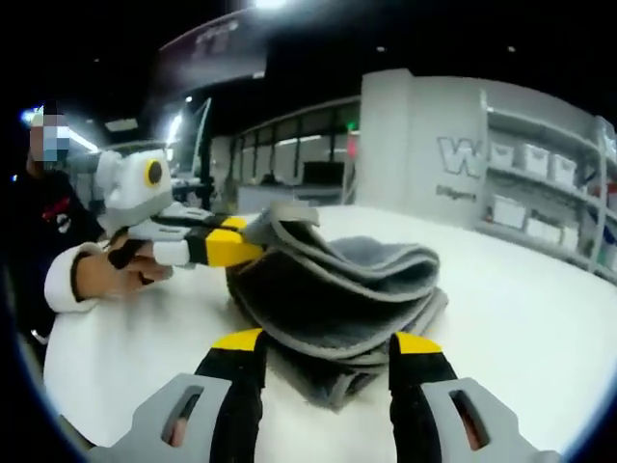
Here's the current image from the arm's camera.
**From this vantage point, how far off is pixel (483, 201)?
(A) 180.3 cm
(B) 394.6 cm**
(A)

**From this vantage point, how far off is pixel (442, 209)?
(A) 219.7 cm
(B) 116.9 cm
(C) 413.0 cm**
(A)

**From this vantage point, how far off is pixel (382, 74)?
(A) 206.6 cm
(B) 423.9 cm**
(A)

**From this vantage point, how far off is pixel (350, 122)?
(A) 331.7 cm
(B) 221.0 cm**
(A)

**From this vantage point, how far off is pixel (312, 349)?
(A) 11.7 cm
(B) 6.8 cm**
(A)

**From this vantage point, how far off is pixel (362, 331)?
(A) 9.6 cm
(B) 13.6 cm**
(B)

